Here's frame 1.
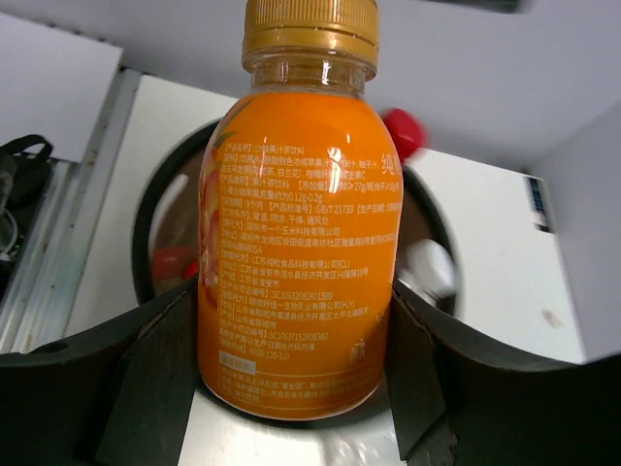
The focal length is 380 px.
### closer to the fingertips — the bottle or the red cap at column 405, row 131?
The bottle

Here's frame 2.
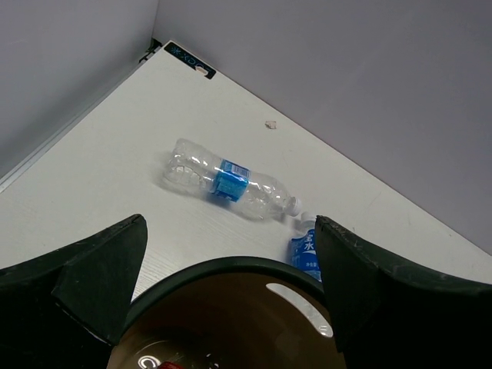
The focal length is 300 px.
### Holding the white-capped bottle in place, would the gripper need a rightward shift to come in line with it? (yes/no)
No

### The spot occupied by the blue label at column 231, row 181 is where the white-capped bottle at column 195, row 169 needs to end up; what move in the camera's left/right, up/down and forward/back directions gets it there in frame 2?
55 millimetres to the right; 18 millimetres down; 7 millimetres back

